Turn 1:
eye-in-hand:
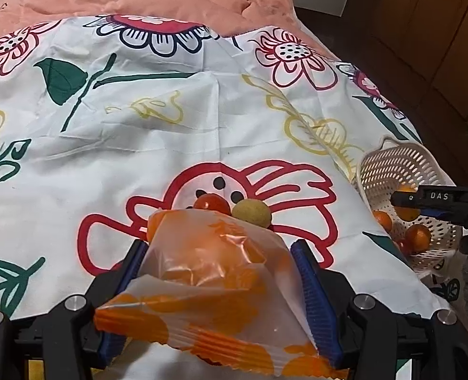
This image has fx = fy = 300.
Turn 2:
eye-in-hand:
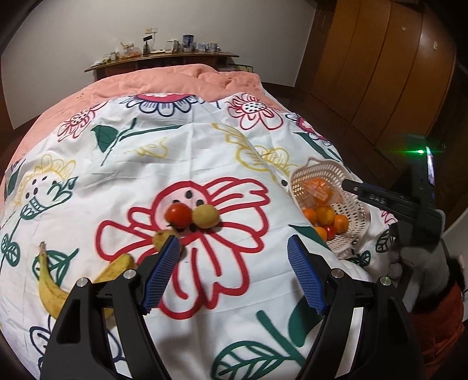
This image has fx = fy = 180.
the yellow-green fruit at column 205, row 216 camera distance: 184 mm
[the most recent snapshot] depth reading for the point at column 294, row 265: 102 mm
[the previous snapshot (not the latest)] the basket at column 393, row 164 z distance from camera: 378 mm
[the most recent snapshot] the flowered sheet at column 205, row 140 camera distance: 278 mm
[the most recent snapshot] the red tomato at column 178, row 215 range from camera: 178 mm
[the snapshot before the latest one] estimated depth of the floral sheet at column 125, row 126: 238 mm
